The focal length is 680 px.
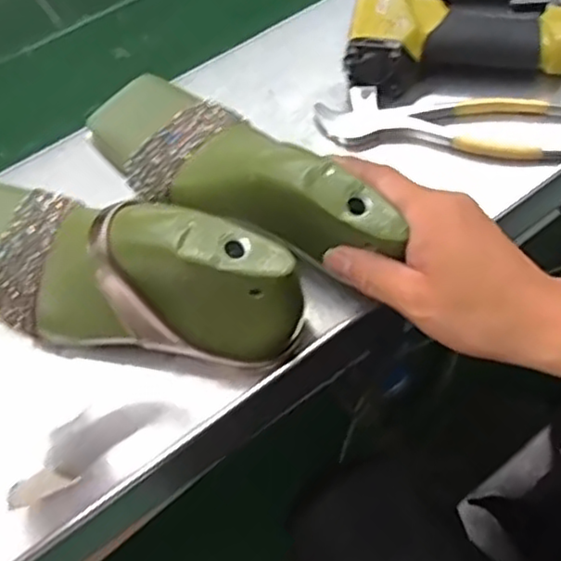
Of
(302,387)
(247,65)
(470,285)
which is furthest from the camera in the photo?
(302,387)

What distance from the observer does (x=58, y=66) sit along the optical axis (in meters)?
0.601

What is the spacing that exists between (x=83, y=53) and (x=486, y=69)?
0.348 meters

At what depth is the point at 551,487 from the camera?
705mm

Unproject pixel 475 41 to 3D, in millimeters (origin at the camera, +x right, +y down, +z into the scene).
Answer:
(149, -184, 491)

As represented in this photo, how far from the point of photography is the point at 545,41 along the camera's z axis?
0.460m

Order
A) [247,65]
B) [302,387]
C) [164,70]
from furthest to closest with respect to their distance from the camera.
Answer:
1. [302,387]
2. [164,70]
3. [247,65]

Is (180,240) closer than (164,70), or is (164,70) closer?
(180,240)

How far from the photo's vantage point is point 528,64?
478 millimetres

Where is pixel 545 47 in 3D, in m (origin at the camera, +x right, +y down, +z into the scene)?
(0.194, -0.171, 0.462)

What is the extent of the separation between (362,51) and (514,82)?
0.122 meters

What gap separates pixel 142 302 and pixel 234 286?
0.057 metres

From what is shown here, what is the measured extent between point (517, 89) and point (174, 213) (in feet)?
0.946

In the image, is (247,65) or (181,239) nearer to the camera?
(181,239)

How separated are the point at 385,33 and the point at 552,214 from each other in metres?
0.609

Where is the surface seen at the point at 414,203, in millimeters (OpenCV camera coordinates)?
(72, -42, 359)

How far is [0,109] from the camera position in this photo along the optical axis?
0.587m

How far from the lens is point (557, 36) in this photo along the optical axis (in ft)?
1.496

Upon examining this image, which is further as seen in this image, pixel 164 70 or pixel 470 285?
pixel 164 70

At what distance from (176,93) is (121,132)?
0.147 feet

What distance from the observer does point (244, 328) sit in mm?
387

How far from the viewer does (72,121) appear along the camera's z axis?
0.601 meters

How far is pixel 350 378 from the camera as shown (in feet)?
2.523
